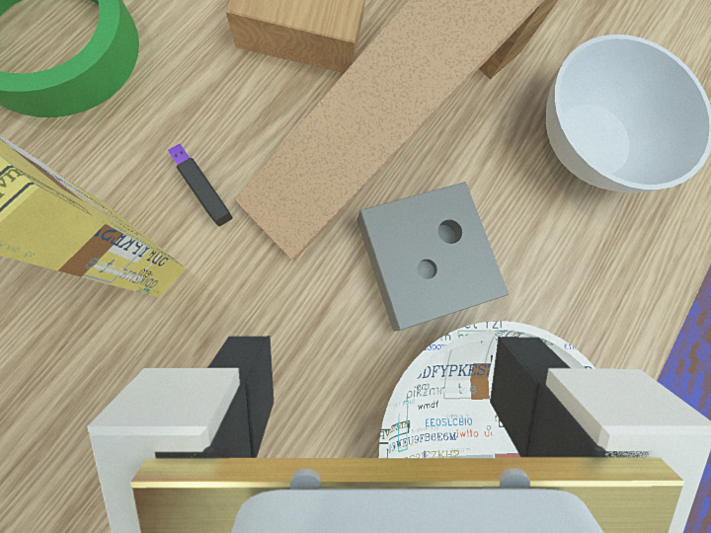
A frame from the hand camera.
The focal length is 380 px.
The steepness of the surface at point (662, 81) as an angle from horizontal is 69 degrees.
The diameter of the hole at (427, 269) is 11 mm.
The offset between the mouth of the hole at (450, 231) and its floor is 11 mm.
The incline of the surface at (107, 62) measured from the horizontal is 90 degrees.
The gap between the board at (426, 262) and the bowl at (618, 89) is 58 mm.
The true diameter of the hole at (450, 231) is 14 mm.
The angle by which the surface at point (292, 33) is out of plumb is 1 degree.
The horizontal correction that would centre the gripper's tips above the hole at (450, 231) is 89 mm.
